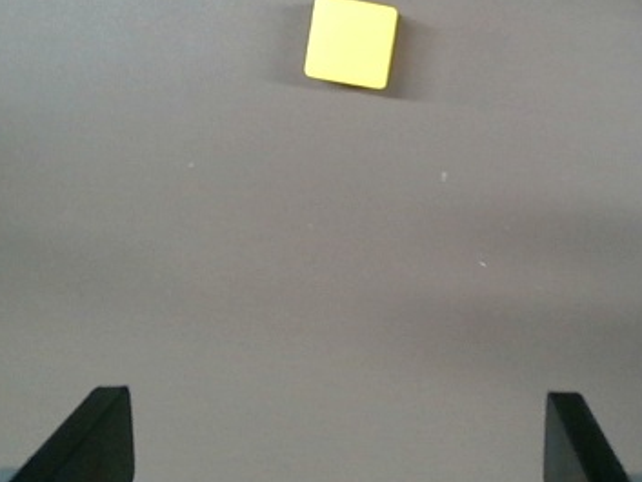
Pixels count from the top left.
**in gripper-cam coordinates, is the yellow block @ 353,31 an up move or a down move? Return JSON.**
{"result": "up"}

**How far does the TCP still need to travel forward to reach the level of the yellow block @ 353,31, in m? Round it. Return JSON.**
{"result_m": 0.27}

